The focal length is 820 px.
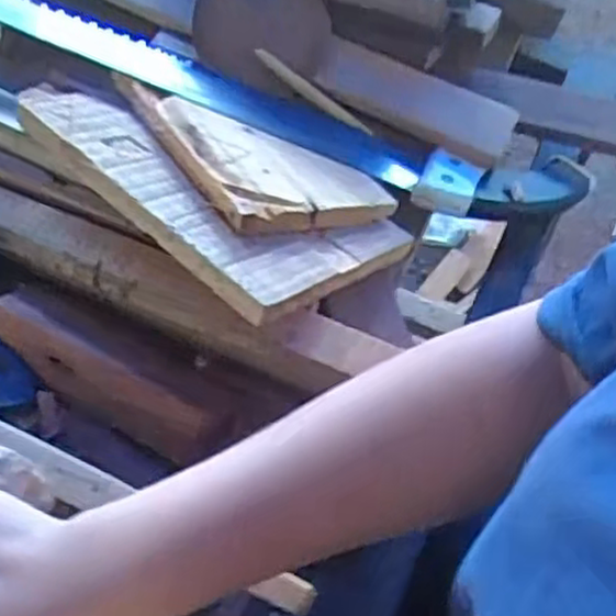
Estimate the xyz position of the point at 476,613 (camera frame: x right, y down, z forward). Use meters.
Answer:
(0.060, 0.109, 0.286)

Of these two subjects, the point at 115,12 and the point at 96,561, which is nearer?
the point at 96,561

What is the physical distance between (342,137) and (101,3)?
228mm

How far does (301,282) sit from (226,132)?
0.140 meters

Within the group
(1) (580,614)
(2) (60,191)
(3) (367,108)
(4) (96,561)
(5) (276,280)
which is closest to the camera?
(1) (580,614)

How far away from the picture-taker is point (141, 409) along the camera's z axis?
48.2cm

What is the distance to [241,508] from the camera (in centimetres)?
34.2

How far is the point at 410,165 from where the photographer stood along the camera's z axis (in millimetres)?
590

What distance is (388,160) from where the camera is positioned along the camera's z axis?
58.9cm

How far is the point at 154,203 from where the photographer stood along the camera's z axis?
0.482 m

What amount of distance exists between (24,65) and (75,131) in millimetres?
177

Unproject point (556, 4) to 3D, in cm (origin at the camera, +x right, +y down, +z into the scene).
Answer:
(21.6, -26.3, 70.0)

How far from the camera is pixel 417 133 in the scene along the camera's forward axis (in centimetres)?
59.7

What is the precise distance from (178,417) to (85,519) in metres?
0.128

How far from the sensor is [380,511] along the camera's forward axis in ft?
1.146

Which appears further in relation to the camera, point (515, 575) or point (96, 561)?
point (96, 561)

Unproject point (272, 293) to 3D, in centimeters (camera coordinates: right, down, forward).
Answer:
(-1.9, -0.8, 44.6)

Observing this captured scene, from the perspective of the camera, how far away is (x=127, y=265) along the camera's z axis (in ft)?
1.608

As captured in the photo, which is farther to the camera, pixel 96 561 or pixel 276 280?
pixel 276 280

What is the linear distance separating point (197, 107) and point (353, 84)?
0.118 meters

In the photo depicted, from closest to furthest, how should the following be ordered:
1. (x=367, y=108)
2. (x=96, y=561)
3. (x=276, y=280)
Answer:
1. (x=96, y=561)
2. (x=276, y=280)
3. (x=367, y=108)

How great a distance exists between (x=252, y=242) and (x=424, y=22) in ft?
0.847

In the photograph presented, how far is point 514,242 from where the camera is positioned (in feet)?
2.003
